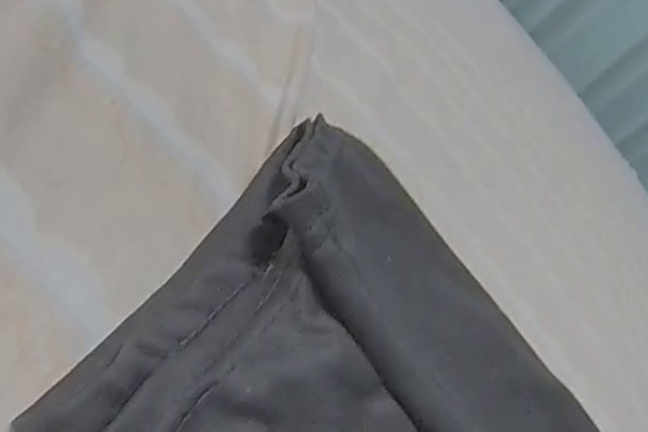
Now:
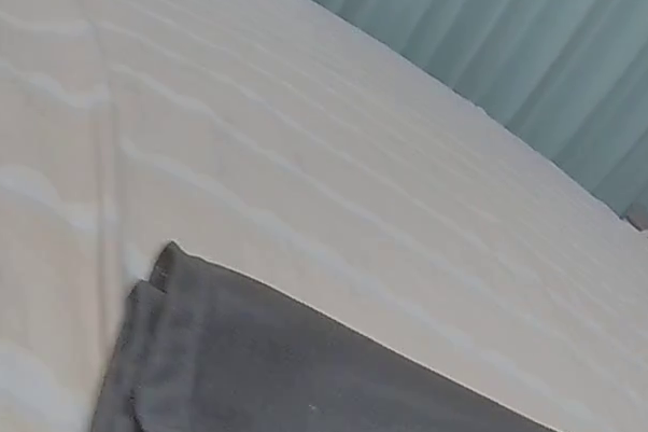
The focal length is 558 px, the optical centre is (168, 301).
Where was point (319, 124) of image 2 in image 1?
[472, 112]
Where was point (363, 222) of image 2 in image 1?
[479, 196]
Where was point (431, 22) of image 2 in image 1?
[615, 74]
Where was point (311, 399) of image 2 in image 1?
[394, 268]
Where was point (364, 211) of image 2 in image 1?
[483, 189]
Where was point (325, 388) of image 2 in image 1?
[406, 268]
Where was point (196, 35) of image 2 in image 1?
[391, 1]
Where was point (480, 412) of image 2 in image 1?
[517, 352]
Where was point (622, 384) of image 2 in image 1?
out of view
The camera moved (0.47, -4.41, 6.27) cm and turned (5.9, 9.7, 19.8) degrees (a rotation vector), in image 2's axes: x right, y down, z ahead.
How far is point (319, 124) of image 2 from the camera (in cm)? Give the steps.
Match in image 1: (472, 112)
Lens distortion: too large to triangulate
Depth by eye ≈ 41.6 cm
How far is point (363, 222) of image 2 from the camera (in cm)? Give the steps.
Match in image 1: (479, 196)
Lens distortion: too large to triangulate
Depth by eye ≈ 31.3 cm
